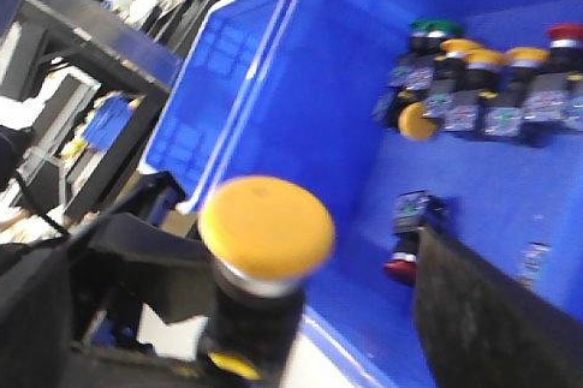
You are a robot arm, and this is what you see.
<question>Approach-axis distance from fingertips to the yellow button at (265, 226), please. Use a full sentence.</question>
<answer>Projected onto the approach axis, the distance from the fingertips to the yellow button at (265, 226) comes to 4.9 cm.</answer>
